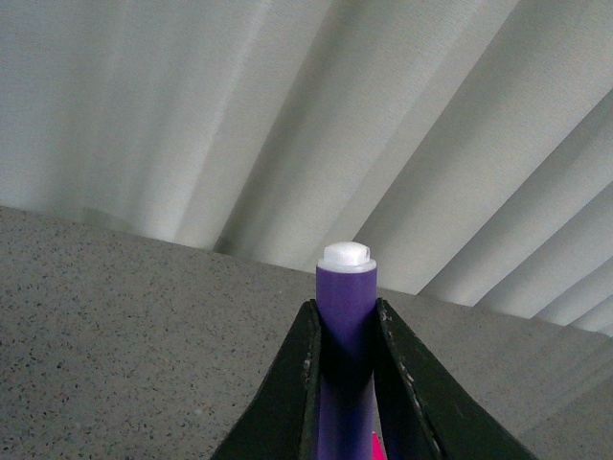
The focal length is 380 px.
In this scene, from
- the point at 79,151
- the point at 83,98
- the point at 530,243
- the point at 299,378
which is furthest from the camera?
the point at 530,243

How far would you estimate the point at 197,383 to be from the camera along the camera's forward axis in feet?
0.95

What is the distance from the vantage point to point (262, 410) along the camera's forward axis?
0.06 m

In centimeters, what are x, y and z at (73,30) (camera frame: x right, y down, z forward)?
(-17.0, -15.0, 27.6)

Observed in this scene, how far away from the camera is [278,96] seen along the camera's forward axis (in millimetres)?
335

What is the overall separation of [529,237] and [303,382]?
56.7 centimetres

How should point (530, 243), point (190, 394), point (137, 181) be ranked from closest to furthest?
point (190, 394) → point (137, 181) → point (530, 243)

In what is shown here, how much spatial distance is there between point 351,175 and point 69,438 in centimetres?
30.9

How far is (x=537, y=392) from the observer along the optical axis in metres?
0.53

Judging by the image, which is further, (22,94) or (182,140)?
(182,140)

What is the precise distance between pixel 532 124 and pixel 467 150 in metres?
0.07

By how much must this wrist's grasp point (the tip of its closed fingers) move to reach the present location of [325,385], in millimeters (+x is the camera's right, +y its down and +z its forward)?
(-4, 15, -9)

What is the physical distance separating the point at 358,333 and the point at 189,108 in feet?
0.98

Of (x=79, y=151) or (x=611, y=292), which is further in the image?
(x=611, y=292)

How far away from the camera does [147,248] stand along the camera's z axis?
1.240 ft

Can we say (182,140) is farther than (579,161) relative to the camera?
No

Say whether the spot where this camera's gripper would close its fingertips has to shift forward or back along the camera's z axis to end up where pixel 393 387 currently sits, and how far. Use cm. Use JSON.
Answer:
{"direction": "back", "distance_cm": 2.7}

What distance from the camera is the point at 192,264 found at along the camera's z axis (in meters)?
0.39

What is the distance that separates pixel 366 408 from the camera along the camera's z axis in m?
0.09

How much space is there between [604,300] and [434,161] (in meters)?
0.54

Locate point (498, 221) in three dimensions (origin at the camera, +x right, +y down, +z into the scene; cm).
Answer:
(26.7, -1.9, 52.9)

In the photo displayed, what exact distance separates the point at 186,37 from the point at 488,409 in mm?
501

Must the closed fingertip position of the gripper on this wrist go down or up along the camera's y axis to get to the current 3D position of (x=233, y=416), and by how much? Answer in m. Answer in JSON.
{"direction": "down", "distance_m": 0.113}

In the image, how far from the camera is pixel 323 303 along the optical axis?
0.09m

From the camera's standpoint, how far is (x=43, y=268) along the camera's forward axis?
0.981 ft

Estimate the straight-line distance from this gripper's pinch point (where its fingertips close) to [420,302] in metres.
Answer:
0.49

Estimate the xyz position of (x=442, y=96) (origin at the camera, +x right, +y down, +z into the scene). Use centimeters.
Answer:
(13.0, -13.3, 36.4)
